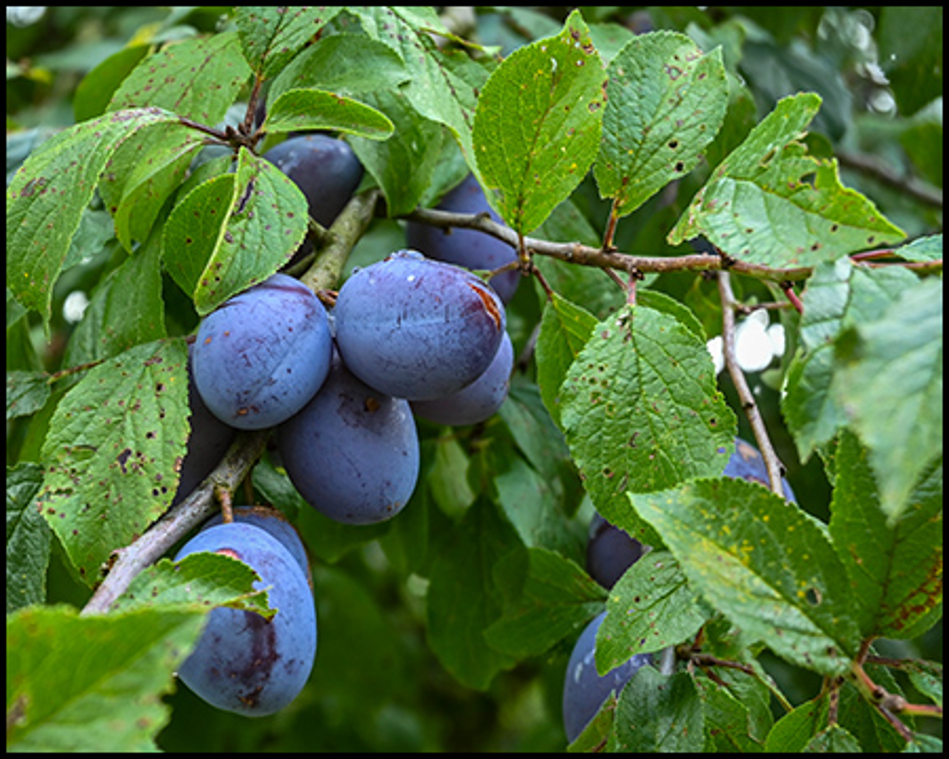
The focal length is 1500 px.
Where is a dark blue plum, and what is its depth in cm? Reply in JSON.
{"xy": [254, 639], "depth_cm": 32.9}
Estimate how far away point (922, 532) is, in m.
0.306
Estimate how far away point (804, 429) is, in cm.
29.4
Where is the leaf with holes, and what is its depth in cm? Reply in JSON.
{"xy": [114, 452], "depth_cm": 35.6}
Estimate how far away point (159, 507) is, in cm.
34.4
